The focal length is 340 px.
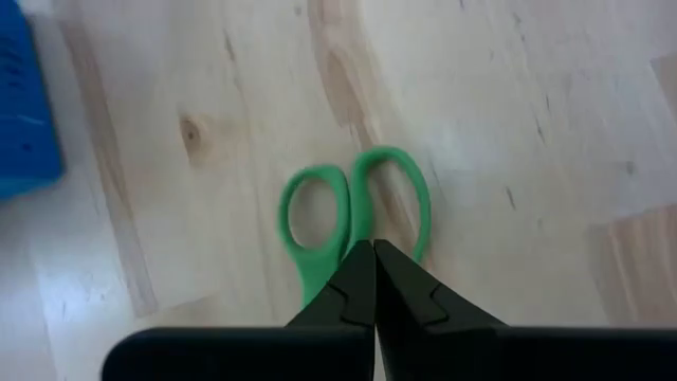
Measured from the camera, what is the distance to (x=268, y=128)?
5.53 inches

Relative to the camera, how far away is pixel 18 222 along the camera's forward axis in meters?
0.158

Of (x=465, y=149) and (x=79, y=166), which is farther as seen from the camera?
(x=79, y=166)

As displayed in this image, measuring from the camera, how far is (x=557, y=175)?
4.77 inches

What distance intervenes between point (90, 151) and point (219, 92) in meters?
0.067

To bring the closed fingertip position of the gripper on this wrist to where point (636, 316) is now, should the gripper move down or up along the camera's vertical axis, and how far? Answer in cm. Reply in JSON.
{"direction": "down", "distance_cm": 2.3}

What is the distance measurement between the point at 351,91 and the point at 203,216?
80mm

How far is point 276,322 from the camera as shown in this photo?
5.32 inches

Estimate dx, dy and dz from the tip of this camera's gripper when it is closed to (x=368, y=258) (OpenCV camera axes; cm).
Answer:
(-0.3, -0.2, -2.0)

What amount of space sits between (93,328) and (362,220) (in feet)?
0.418

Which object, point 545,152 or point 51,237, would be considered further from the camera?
point 51,237

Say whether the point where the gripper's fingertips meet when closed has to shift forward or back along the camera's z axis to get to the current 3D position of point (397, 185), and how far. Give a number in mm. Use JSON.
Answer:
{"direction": "forward", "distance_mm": 21}

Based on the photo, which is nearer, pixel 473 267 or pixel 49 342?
pixel 473 267

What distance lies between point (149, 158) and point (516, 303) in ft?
0.520

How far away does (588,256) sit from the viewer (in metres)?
0.118

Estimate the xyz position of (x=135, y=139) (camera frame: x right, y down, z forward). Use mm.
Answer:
(-91, -24, 151)

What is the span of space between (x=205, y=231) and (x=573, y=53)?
0.157 m

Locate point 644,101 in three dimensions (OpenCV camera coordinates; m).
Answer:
(0.106, -0.032, 0.118)

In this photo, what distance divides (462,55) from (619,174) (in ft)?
0.227

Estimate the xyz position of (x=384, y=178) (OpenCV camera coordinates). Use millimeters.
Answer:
(16, -6, 131)

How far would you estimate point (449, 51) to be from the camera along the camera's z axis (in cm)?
13.0

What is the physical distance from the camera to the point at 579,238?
119 millimetres

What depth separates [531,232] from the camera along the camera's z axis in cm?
12.2

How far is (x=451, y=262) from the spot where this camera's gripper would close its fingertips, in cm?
3.5

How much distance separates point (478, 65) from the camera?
12.8cm
